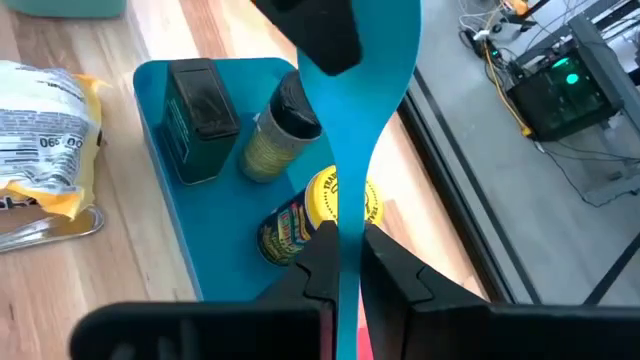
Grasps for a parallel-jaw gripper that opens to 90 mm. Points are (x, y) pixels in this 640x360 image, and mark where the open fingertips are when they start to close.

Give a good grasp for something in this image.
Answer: [[132, 142], [240, 140]]

